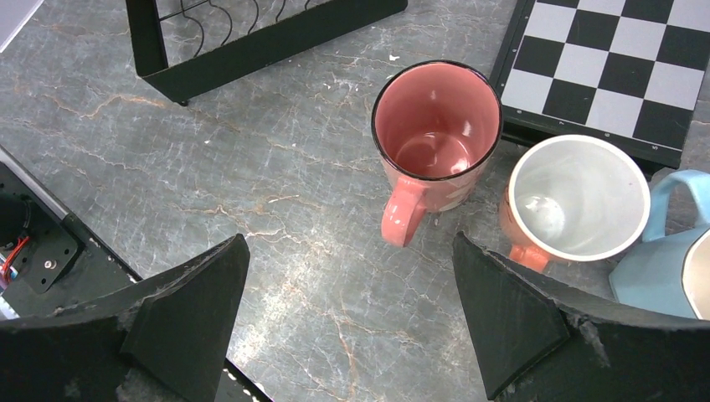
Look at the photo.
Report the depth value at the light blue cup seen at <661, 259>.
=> Around 223 mm.
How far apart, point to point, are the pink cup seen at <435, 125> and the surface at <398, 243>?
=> Around 134 mm.
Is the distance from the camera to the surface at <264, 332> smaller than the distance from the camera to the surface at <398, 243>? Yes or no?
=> No.
